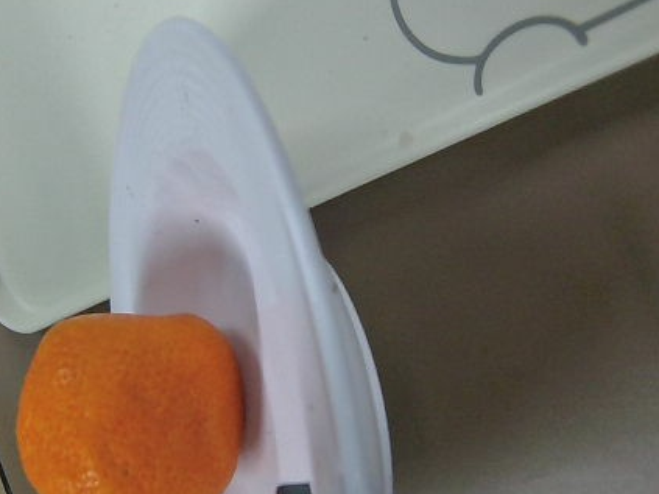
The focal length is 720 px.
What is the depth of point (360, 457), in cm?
12.9
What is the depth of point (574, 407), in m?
0.212
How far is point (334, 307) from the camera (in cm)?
12.9
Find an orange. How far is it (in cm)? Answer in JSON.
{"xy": [130, 413], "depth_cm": 18.6}
